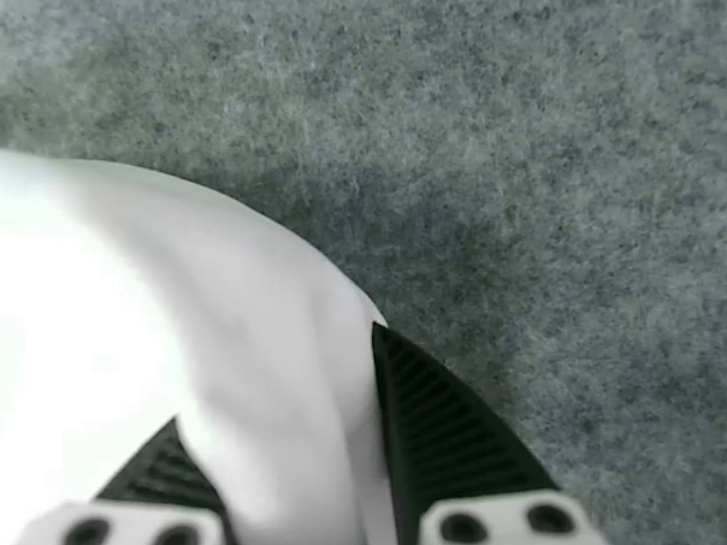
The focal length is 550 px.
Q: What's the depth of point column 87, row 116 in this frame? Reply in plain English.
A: Roughly 144 mm from the viewpoint.
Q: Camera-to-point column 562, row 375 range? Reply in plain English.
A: Estimated at 144 mm.
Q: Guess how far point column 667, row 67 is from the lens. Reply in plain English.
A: The camera is 129 mm from point column 667, row 67.
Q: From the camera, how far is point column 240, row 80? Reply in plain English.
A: That's 140 mm.
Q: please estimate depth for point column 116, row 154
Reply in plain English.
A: Somewhere near 145 mm.
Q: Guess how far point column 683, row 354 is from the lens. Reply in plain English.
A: It's roughly 138 mm from the lens.
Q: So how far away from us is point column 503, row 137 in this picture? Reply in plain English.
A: Point column 503, row 137 sits about 136 mm away.
